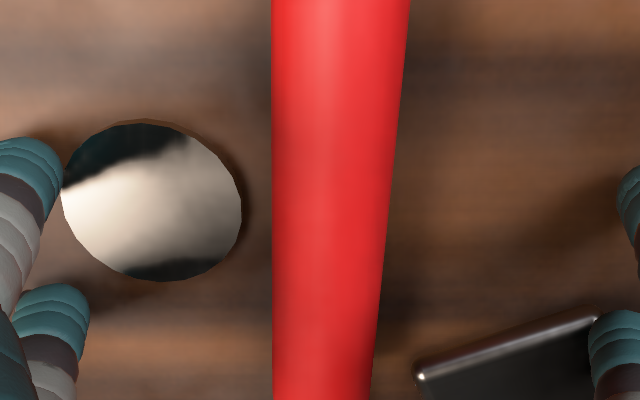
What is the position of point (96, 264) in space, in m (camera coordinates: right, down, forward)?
(-0.054, 0.016, 0.136)

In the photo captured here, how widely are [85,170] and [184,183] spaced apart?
21 millimetres

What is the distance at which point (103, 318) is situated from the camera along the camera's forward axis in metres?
0.14

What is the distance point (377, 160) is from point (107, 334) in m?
0.09

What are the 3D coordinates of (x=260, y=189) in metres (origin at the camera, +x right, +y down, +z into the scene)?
(-0.013, -0.002, 0.127)

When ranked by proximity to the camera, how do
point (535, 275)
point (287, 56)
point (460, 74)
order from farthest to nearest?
point (535, 275), point (460, 74), point (287, 56)

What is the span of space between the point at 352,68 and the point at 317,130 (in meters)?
0.01

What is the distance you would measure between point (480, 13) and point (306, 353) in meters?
0.08

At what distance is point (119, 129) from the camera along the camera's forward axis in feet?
0.38

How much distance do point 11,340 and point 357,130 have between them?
0.194ft

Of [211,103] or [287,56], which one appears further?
[211,103]

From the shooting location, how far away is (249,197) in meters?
0.13

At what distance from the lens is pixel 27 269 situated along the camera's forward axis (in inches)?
3.54

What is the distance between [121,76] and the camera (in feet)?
0.38

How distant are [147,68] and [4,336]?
0.06 meters

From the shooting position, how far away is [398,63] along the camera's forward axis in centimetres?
9.6

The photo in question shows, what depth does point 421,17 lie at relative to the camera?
0.359 ft

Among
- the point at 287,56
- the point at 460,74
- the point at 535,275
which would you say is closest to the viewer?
the point at 287,56

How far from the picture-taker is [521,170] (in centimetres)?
12.4

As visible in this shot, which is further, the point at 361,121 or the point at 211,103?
the point at 211,103

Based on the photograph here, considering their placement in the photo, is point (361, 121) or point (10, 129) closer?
point (361, 121)

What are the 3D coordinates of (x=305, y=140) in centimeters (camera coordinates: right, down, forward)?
(-0.3, -1.0, 9.8)

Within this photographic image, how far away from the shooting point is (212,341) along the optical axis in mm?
147
